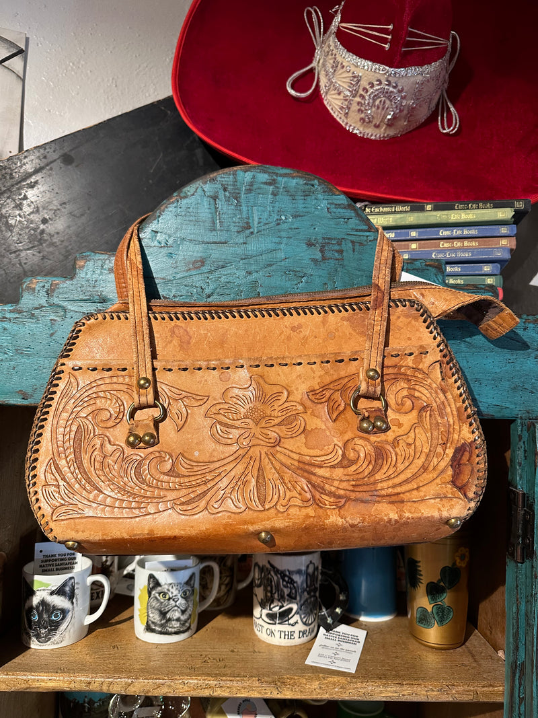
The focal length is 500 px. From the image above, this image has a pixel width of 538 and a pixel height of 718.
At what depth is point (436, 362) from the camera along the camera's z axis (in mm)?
525

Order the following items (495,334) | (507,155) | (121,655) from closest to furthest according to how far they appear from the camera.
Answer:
(495,334)
(121,655)
(507,155)

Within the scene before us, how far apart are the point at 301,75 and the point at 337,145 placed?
14cm

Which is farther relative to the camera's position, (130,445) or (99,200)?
(99,200)

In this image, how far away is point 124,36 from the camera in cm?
113

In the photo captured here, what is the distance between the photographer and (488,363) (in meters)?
0.63

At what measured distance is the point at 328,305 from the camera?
548 mm

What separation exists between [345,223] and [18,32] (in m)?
0.96

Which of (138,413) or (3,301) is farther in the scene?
(3,301)

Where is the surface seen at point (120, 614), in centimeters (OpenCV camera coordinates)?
(-25, 43, 85)

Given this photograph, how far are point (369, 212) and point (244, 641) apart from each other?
0.71m

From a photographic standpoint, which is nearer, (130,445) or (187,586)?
(130,445)

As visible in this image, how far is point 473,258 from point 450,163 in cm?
22

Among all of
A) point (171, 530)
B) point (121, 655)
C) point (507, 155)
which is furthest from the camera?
point (507, 155)

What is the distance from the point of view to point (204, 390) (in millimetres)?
524

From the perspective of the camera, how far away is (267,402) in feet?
1.70

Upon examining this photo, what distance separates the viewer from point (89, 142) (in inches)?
41.1

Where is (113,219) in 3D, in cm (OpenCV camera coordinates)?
(-32, -29, 105)

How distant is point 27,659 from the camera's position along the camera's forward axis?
69 centimetres

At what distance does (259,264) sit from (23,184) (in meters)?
0.68

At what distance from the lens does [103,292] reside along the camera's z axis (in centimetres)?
62

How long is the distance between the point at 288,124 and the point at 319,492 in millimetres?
691

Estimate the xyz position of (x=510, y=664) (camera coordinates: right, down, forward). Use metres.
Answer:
(0.31, 0.39, 0.64)
